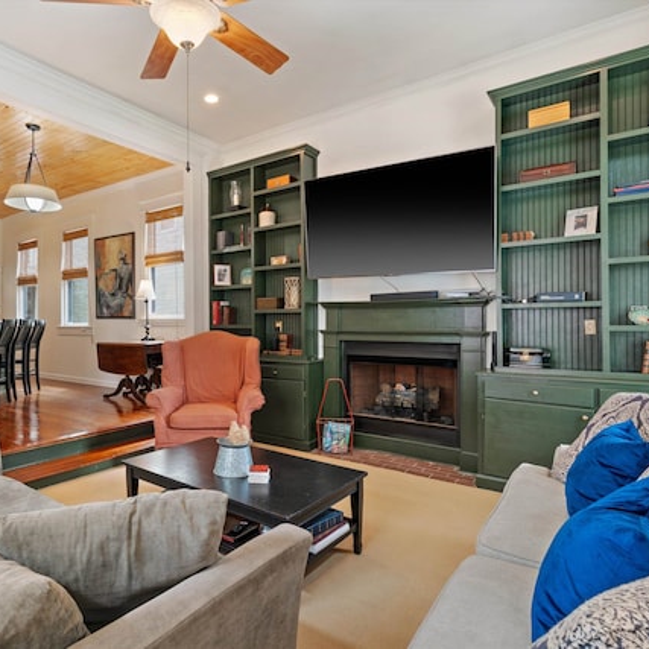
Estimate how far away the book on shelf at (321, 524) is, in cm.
225.6
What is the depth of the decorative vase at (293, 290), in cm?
459.8
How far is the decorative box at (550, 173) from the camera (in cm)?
326.5
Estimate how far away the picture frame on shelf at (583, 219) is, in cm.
319.5
